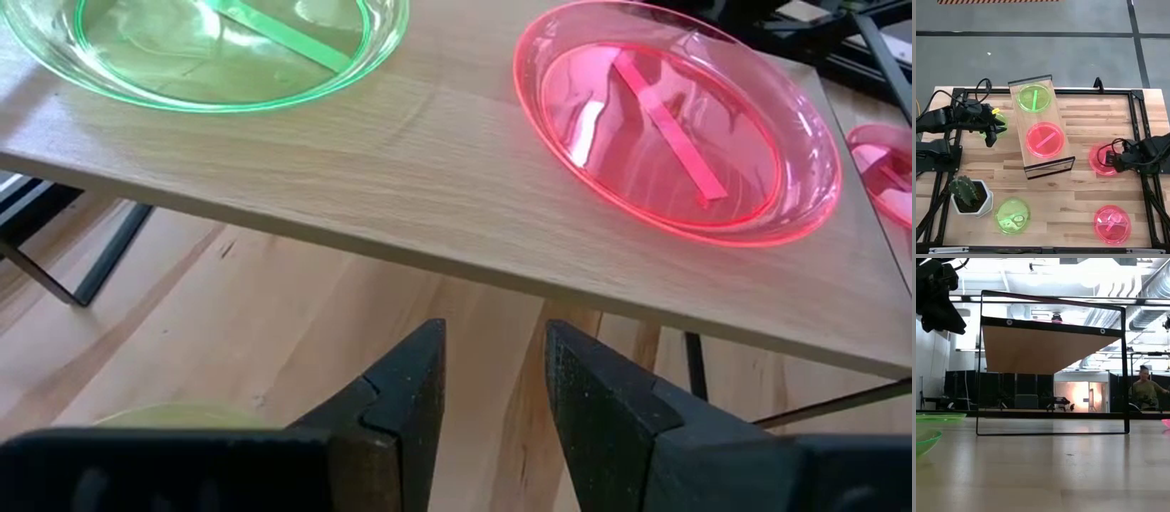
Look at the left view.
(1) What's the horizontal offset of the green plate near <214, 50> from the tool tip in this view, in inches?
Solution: 4.5 inches to the left to line up with the green plate near <214, 50>.
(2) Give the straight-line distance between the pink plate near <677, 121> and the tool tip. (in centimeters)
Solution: 17.7 centimeters away.
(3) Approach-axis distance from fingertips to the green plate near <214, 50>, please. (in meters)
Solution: Looks like 0.116 meters.
